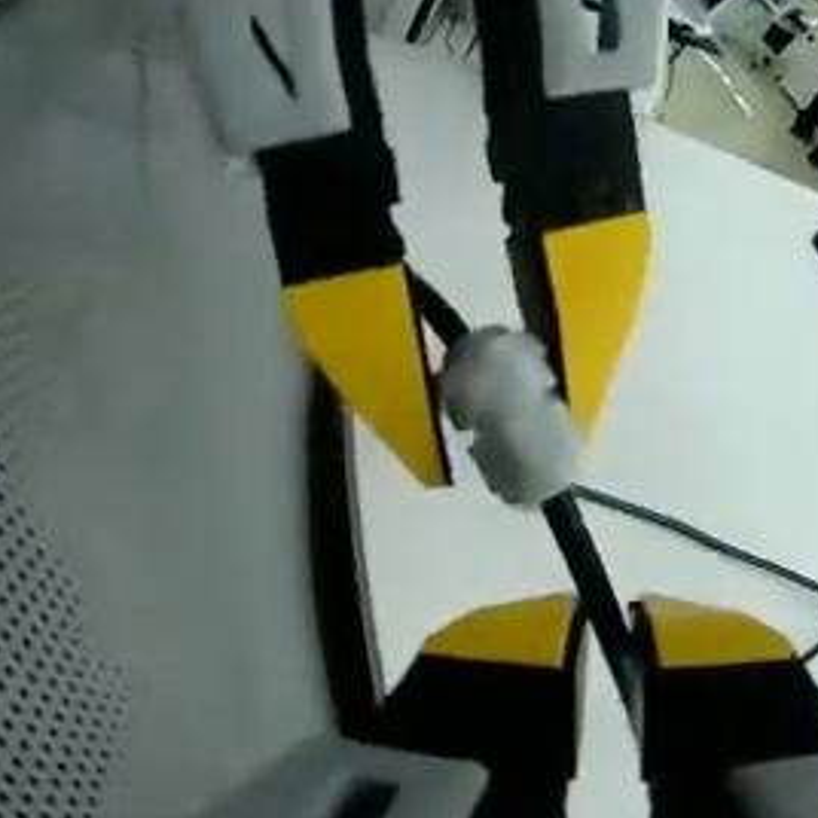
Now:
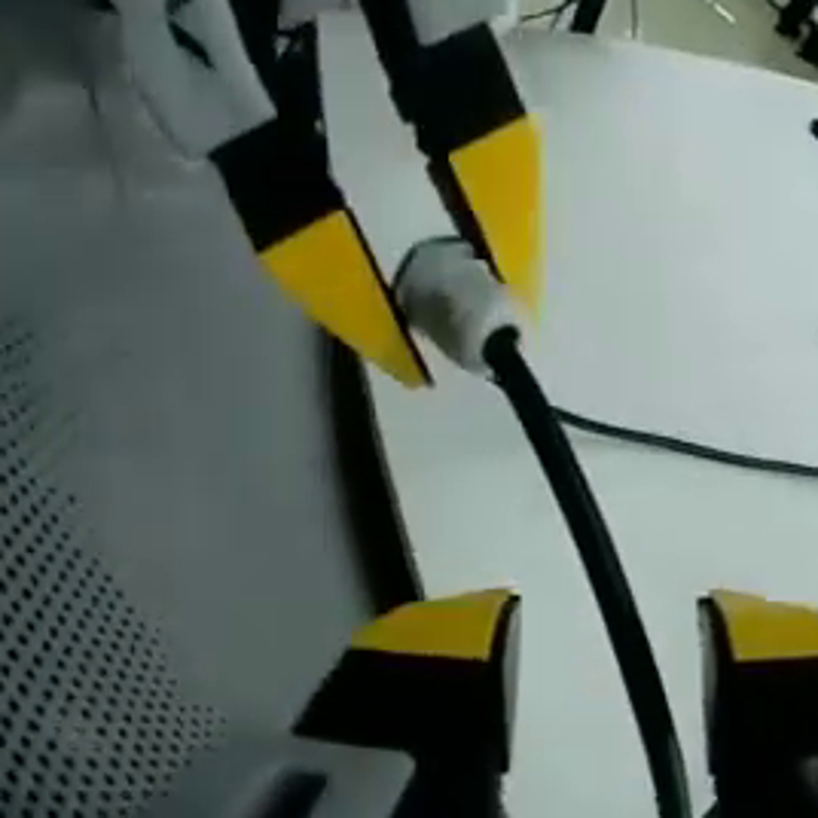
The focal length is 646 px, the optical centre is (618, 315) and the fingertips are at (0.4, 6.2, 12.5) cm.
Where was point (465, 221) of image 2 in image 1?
[538, 316]
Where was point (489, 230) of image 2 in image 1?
[569, 338]
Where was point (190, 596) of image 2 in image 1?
[159, 620]
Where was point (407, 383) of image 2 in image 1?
[422, 477]
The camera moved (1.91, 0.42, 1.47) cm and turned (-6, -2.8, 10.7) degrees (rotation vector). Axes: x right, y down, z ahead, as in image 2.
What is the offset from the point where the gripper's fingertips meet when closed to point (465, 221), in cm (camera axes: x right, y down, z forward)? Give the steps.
In image 1: (538, 316)
Lens distortion: small
Corrected for the turn = (538, 316) rotated by (6, 2.8, -10.7) degrees = (565, 261)
Shift in x = 565 − 465 = 100 px
Pixels from centre = 565 − 618 = -53 px
Depth = (focal length × move right − pixels from centre × move ahead) ÷ shift = (646 × 1.91 − (-53) × 1.47) ÷ 100 = (1233.86 − (-77.91)) ÷ 100 = 1311.77 ÷ 100 = 13.1 cm
Right of the camera = (x − centre x) × depth ÷ focal length = (465 − 618) × 13.1 ÷ 646 = -3.1 cm
Down from the camera = (y − centre y) × depth ÷ focal length = (221 − 315) × 13.1 ÷ 646 = -1.9 cm
From the fingertips = (right, down, depth) − fingertips = (-3.1, -1.9, 13.1) − (0.4, 6.2, 12.5) = (-3.5, -8.1, 0.6) cm
Between the fingers? no
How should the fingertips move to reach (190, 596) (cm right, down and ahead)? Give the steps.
In image 1: (159, 620)
Lens distortion: too large to triangulate
Depth ≈ 20.9 cm
Right of the camera ≈ -18.0 cm
Down from the camera ≈ 11.8 cm
From the fingertips = (right, down, depth) − fingertips = (-18.0, 11.8, 20.9) − (0.4, 6.2, 12.5) = (-18.4, 5.6, 8.4) cm
Between the fingers? no
